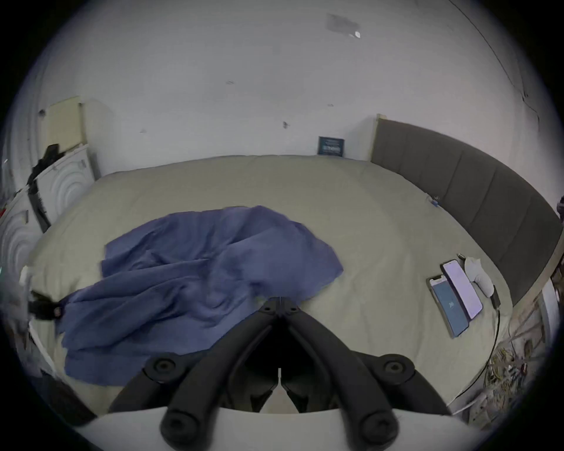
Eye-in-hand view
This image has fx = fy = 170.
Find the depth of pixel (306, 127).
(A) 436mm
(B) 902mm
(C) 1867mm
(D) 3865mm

B

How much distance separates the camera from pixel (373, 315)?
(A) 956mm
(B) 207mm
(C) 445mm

B

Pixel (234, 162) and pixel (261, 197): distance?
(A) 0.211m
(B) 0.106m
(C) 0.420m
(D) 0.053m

C

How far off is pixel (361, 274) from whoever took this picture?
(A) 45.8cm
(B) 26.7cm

B

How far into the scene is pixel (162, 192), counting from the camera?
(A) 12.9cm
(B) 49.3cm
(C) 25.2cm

B

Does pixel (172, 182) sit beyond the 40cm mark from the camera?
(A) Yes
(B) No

A

